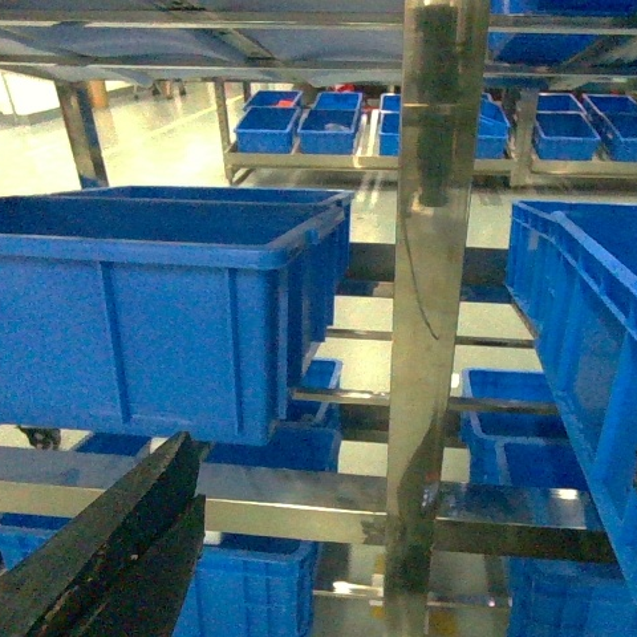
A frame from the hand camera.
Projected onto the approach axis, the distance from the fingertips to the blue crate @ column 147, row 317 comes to 30.1 centimetres.
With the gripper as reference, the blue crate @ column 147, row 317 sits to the left.
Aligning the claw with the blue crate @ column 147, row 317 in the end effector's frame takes 19.2 centimetres to the left and 14.0 centimetres down.
